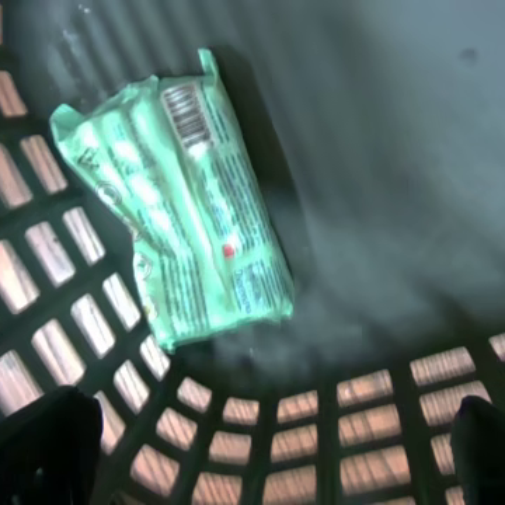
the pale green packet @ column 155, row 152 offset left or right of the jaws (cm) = left 5
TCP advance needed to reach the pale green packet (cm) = 12
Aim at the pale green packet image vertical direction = up
